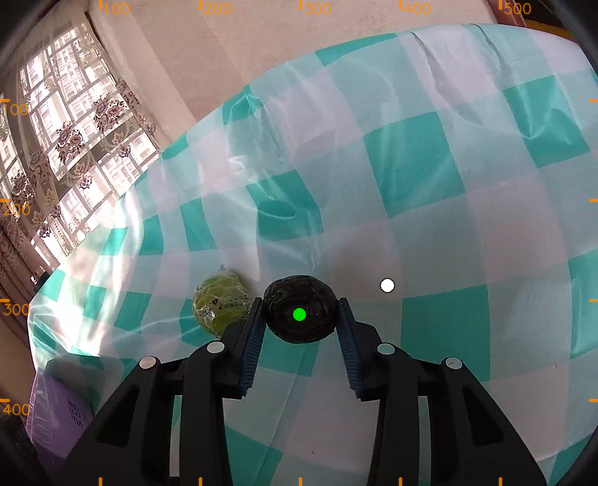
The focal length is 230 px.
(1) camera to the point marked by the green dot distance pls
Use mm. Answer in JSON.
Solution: {"value_mm": 108}
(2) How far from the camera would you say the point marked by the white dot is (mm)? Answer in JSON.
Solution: {"value_mm": 147}
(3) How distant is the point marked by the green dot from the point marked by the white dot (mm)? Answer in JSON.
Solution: {"value_mm": 71}
